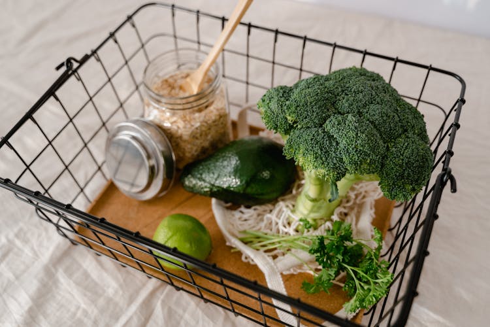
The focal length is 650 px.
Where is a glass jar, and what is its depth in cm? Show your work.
Position in the image: (186, 109)
Edge pixels: (165, 53), (207, 155)
Apparent span = √((207 - 165)² + (155 - 53)²) = 110 px
True span ≈ 11.7 cm
Depth = focal length × true span / apparent span = 650 × 11.7 / 110 = 69.1 cm
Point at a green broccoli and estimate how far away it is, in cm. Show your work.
Position in the image: (349, 138)
Edge pixels: (257, 105), (431, 168)
Apparent span = √((431 - 257)² + (168 - 105)²) = 185 px
True span ≈ 16.5 cm
Depth = focal length × true span / apparent span = 650 × 16.5 / 185 = 58.0 cm
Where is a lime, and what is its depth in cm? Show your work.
Position in the image: (183, 237)
Edge pixels: (157, 228), (211, 247)
Apparent span = √((211 - 157)² + (247 - 228)²) = 57 px
True span ≈ 5.5 cm
Depth = focal length × true span / apparent span = 650 × 5.5 / 57 = 62.7 cm
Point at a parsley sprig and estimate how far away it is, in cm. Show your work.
Position in the image: (336, 261)
Edge pixels: (244, 231), (390, 282)
Apparent span = √((390 - 244)² + (282 - 231)²) = 155 px
True span ≈ 14.2 cm
Depth = focal length × true span / apparent span = 650 × 14.2 / 155 = 59.5 cm
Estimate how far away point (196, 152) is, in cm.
70.1
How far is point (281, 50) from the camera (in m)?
0.899
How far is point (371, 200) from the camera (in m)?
0.668
